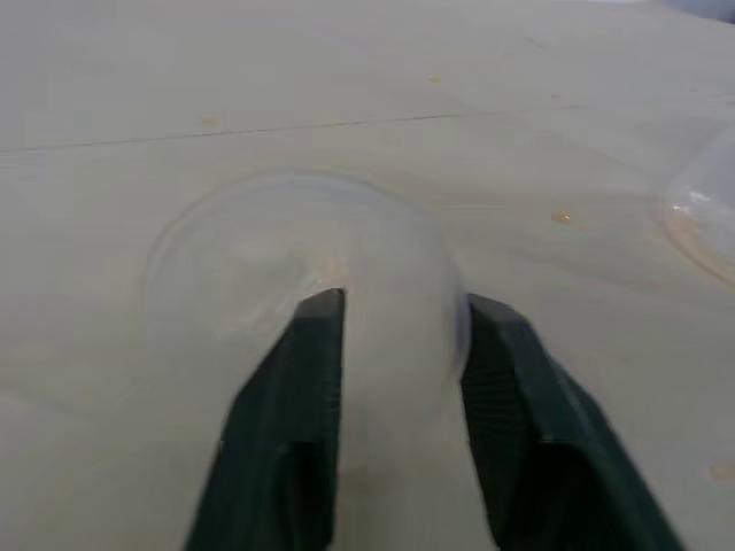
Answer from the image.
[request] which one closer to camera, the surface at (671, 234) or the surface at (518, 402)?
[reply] The closer one is the surface at (518, 402).
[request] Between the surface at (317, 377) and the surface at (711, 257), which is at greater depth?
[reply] That would be the surface at (711, 257).
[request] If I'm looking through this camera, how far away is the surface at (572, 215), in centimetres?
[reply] The depth is 20.4 cm.
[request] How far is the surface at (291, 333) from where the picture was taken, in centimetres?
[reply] It's roughly 7.5 cm from the lens.
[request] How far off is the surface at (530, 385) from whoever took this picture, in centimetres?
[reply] I'd estimate 6.6 cm.
